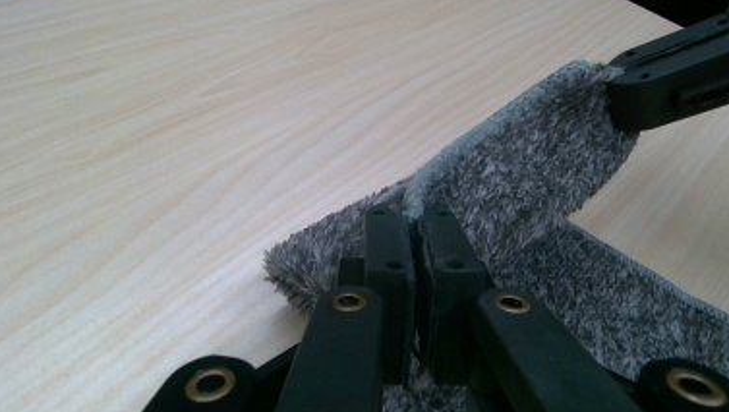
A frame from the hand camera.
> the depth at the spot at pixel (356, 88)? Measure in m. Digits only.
0.283
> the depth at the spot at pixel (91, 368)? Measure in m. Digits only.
0.160
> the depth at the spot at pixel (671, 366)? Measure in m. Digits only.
0.057
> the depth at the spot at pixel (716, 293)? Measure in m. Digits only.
0.214
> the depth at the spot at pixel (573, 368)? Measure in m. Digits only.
0.055
